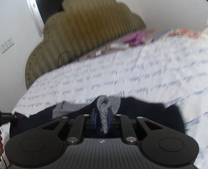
Is the white script-printed bedsheet at pixel <117, 72> farther from the camera than the olive striped headboard at pixel <83, 31>, or is it the other way around?
the olive striped headboard

please estimate depth for the point at <30, 47>
[inches]
29 in

When you look at this photo, can you tell me which of the two, the point at <52, 75> or the point at <129, 84>, is positioned farther away from the camera that took it?
the point at <52, 75>

Work out how far the point at <114, 16> is from the camera's viewpoint. [inches]
45 in

Can you estimate how far the point at <62, 70> is from the white script-printed bedsheet at pixel <117, 72>? [inches]
16 in

Which one is less deep in the scene, the point at <114, 93> or the point at <34, 66>?
the point at <114, 93>

